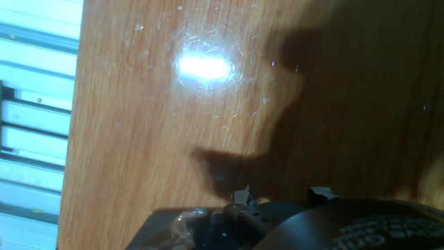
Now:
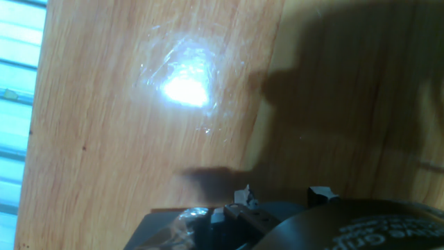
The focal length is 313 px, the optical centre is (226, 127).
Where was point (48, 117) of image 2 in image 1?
[72, 236]
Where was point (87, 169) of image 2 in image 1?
out of view
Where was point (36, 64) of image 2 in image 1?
[60, 190]
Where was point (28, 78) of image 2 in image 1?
[52, 202]
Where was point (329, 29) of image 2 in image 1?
[338, 160]
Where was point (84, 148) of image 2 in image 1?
out of view
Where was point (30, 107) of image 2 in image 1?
[55, 227]
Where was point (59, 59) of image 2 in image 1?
[81, 186]
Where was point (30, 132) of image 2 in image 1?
[57, 249]
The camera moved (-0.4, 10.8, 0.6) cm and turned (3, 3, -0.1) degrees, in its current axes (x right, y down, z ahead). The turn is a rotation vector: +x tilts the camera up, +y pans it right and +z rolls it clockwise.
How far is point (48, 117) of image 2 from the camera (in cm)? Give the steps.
Match in image 1: (72, 236)
Lens distortion: small
Corrected for the turn = (72, 236) rotated by (-3, -3, 0.1) degrees = (47, 258)
Parallax in y = 258 − 117 = 141 px
Pixels from centre = 258 − 127 = 131 px
Depth = (focal length × move down − pixels from centre × move ahead) / parallax = (313 × 10.8 − 131 × 0.6) / 141 = (3380.4 − 78.6) / 141 = 3301.8 / 141 = 23.4 cm
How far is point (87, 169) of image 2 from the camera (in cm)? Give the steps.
Match in image 1: out of view, so can't triangulate
Depth by eye ≈ 24.2 cm
